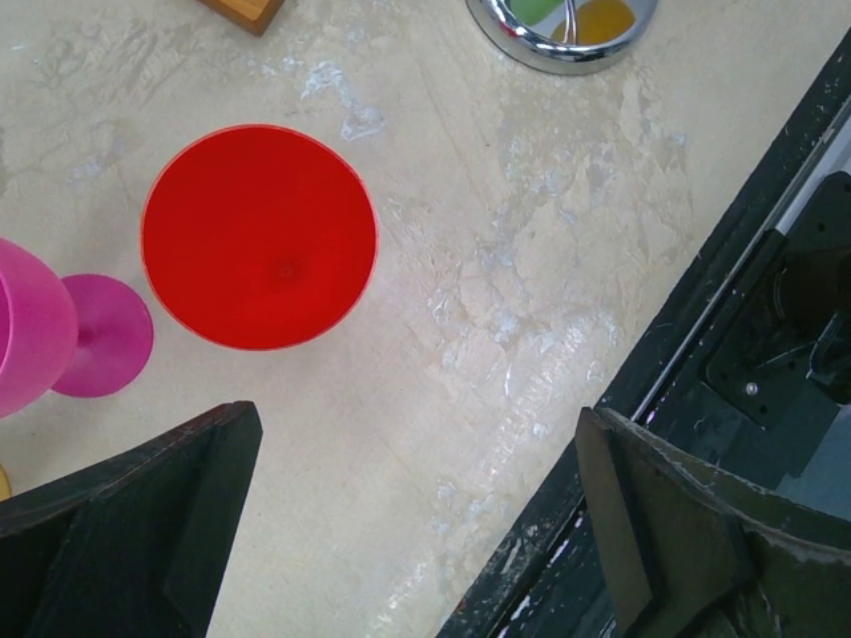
Which way would a fan aimed from the pink cup at pixel (20, 348) at the red cup at pixel (259, 233) push the air, right or left as seen by the camera?
Answer: Right.
If a gradient fades the image to black at its top edge, which of the red cup at pixel (259, 233) or the pink cup at pixel (20, 348) would be dimmed more?
Answer: The red cup.
Which way should the wrist shift in the image, right or left, to go from hovering above the pink cup at pixel (20, 348) to hovering above the red cup at pixel (259, 233)?
Answer: Right.
